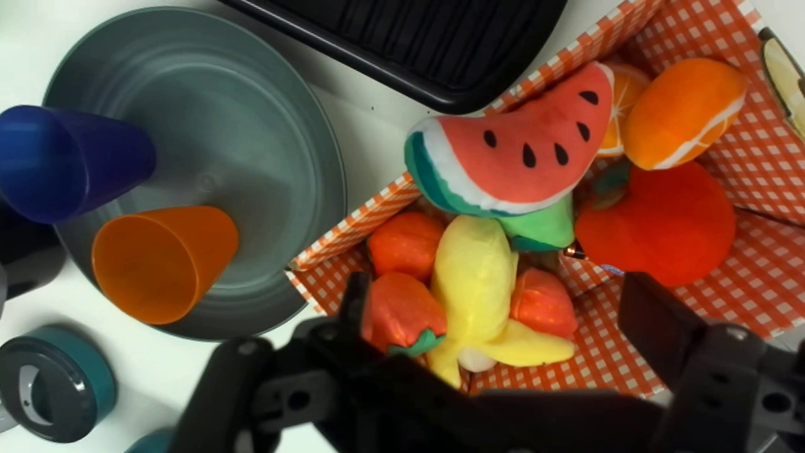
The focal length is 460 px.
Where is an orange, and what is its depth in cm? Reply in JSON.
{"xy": [685, 112], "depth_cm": 21.7}
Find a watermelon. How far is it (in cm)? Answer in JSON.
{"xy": [521, 134], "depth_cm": 19.8}
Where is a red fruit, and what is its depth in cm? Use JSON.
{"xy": [660, 226], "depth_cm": 24.4}
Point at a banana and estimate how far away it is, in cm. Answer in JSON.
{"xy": [474, 283], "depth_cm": 27.2}
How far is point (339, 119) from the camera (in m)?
0.344
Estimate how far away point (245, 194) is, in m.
0.371
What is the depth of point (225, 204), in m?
0.377
